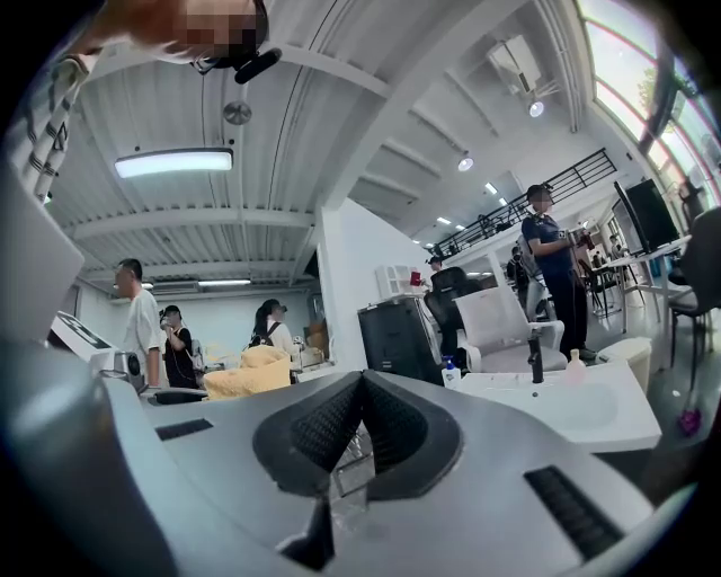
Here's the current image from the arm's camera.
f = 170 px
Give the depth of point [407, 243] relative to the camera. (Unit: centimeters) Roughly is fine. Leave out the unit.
406
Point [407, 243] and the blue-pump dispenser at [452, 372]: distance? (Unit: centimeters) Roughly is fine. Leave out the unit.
381
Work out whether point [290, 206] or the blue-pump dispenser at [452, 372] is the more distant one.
point [290, 206]
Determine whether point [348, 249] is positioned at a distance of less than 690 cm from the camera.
Yes
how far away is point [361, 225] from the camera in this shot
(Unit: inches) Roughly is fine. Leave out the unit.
135
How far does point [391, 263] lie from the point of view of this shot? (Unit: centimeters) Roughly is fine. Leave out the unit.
355
